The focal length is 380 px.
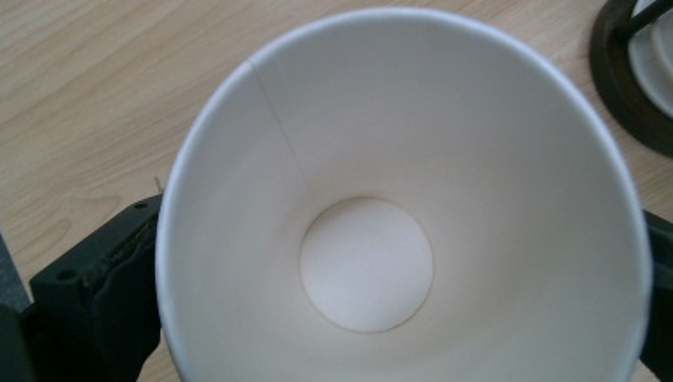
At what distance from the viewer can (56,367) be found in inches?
2.21

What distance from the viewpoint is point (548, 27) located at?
0.655 ft

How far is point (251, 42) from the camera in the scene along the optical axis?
0.196 m

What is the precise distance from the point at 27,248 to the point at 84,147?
0.053 metres

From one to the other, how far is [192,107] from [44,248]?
0.310 feet

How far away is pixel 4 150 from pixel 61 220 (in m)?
0.047

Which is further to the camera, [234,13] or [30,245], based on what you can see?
[234,13]

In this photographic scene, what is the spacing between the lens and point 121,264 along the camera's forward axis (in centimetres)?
6.2

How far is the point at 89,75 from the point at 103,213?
0.237 feet

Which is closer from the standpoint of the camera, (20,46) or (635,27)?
(635,27)

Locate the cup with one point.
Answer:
[367, 262]

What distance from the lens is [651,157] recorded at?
0.184 meters

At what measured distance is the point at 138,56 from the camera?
0.194 m

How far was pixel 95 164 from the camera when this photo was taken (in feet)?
0.595

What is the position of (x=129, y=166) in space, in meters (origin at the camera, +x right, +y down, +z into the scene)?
(-0.099, -0.012, 0.181)

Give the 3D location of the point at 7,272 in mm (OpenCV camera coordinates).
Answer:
(-642, 160, 727)

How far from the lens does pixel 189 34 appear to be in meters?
0.196

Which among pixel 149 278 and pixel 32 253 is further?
pixel 32 253
